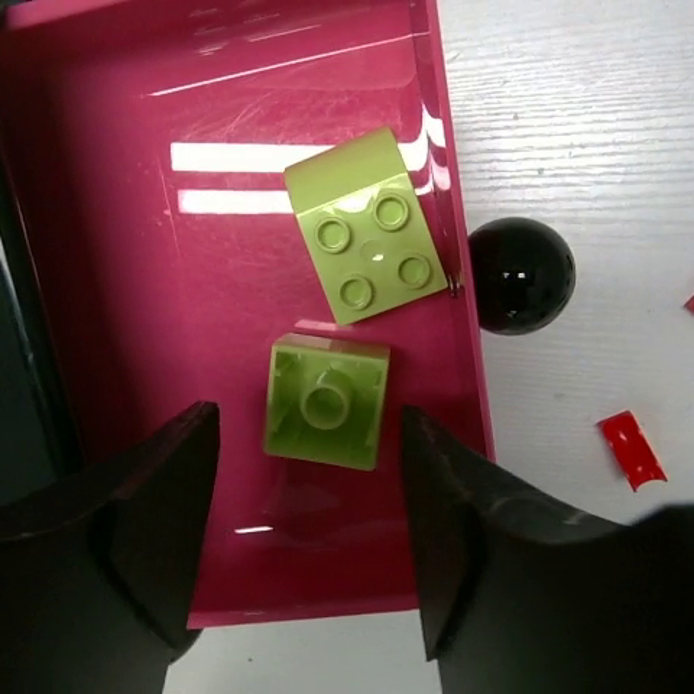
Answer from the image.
To push the black knob at (522,260) away from the gripper, which side of it should your hand go on, right or left, as seen from the camera?
(A) right (B) left
B
One person says the lime brick at (353,195) is left of the black knob at (522,260) in the camera view; another says right. Which word did the correct person use: right or left?
(A) left (B) right
A
